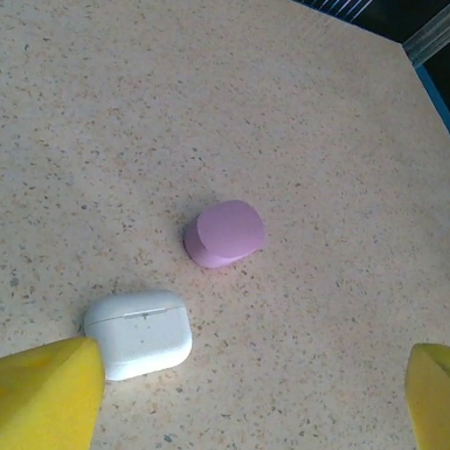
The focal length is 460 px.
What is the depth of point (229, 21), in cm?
48.6
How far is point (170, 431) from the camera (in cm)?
25.0
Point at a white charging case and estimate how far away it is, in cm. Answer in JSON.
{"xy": [139, 331], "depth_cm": 24.4}
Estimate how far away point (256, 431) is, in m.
0.279
